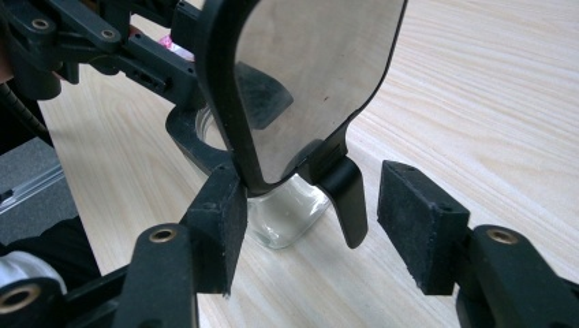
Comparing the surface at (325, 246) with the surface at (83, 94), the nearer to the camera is the surface at (325, 246).
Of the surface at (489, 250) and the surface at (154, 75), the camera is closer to the surface at (489, 250).
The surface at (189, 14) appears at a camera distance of 164 millimetres.
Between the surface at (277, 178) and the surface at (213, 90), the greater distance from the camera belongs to the surface at (277, 178).
